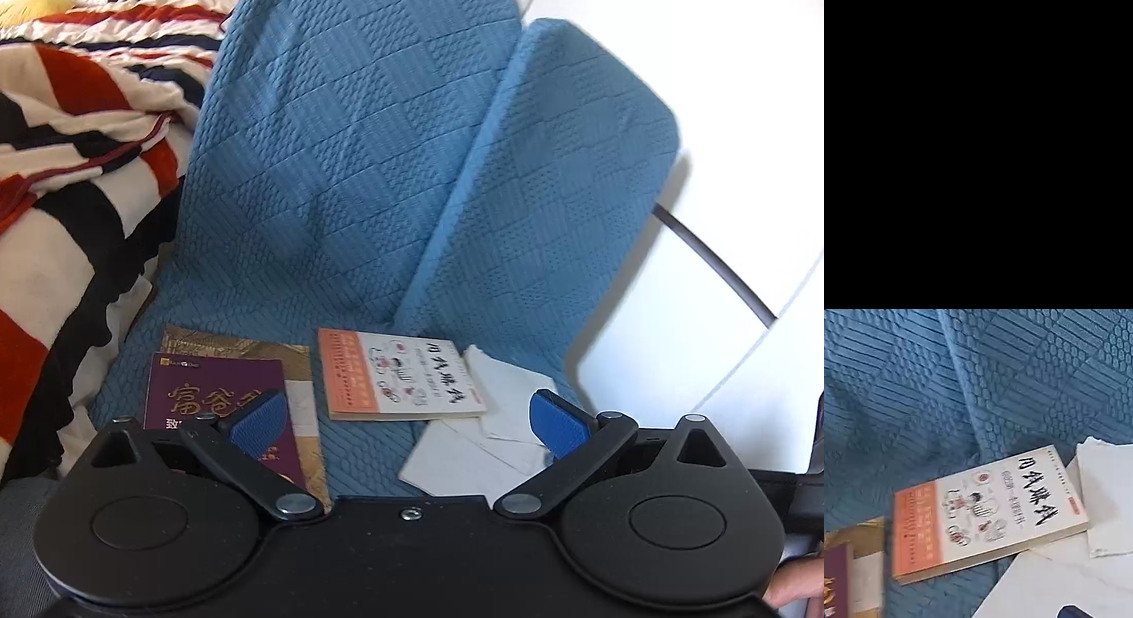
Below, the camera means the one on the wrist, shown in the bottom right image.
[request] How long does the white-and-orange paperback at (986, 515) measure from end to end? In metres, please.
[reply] 0.216 metres.
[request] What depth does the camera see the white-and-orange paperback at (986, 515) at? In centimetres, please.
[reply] 46.6 centimetres.
